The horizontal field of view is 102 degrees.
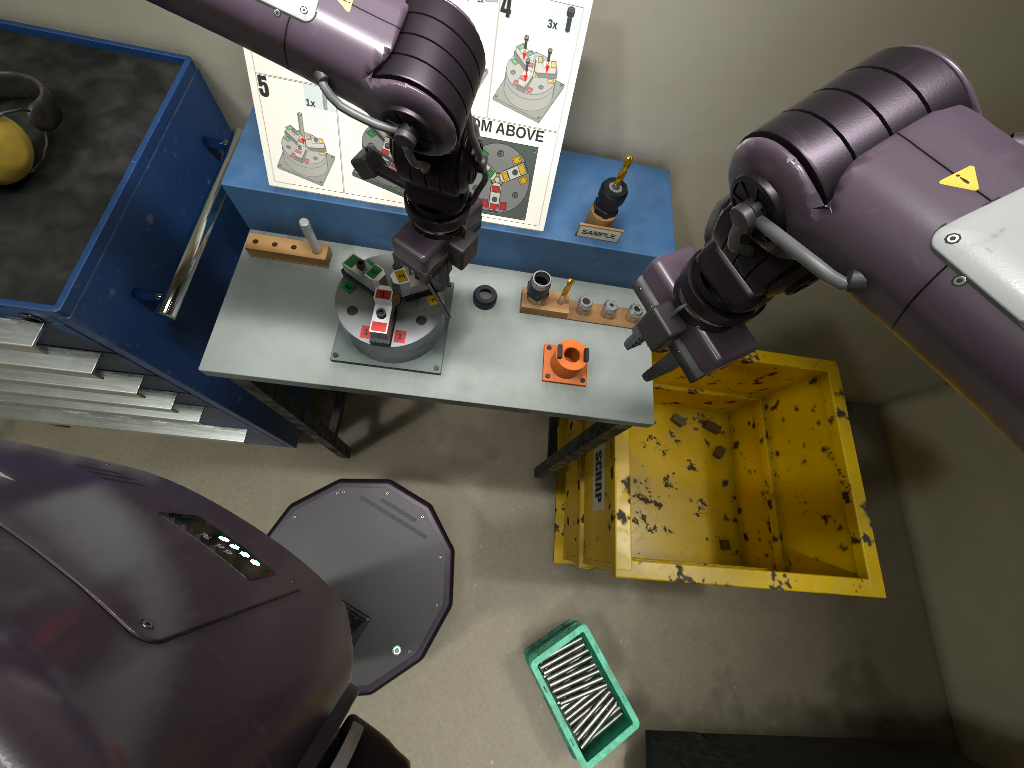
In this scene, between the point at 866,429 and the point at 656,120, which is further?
the point at 866,429

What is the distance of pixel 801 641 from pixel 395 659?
135.7 centimetres

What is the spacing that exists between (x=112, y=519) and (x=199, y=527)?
0.207 ft

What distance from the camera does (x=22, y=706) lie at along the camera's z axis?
0.094m

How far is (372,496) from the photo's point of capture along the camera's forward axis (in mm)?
1140

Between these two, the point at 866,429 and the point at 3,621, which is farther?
the point at 866,429

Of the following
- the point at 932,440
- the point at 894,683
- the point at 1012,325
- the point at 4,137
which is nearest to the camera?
the point at 1012,325

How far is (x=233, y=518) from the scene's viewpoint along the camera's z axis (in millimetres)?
318

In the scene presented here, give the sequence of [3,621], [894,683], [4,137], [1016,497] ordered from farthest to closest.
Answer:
[894,683] → [1016,497] → [4,137] → [3,621]

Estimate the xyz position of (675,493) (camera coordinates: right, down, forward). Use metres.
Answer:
(0.559, 0.374, 1.425)

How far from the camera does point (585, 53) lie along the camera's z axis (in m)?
0.607

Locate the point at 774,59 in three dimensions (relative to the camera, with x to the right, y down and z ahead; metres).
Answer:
(0.375, -0.463, 0.595)

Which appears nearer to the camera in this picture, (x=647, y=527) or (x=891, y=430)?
(x=647, y=527)

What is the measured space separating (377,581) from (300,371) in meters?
0.681

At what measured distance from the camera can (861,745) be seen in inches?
50.88

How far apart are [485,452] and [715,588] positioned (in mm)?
927

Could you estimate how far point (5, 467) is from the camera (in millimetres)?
176

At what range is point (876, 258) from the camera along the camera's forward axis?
0.169m

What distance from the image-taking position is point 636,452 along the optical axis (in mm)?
1454

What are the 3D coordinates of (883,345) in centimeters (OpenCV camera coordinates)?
(118.1, -12.2, 132.4)

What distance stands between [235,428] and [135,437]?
1.890ft

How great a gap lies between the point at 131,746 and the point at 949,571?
2.217 metres

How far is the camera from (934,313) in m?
0.155
